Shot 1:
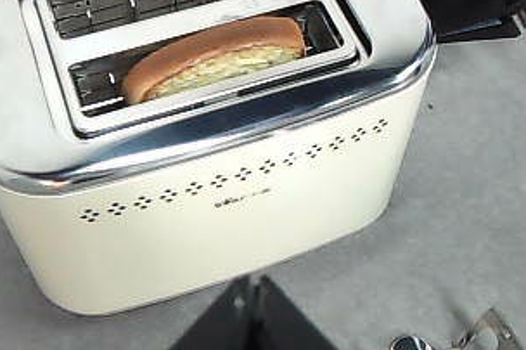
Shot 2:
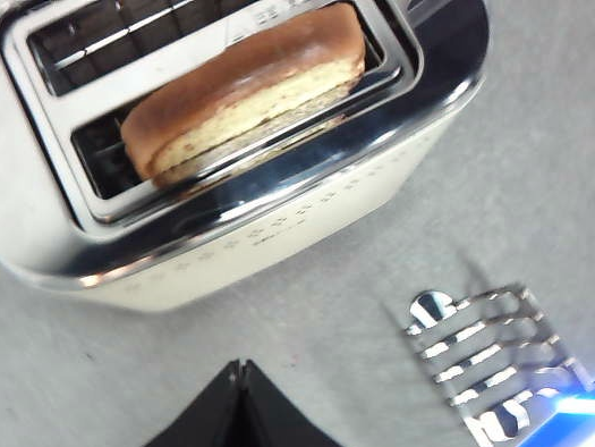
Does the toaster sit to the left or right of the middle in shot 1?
Left
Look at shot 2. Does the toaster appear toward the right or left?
Left
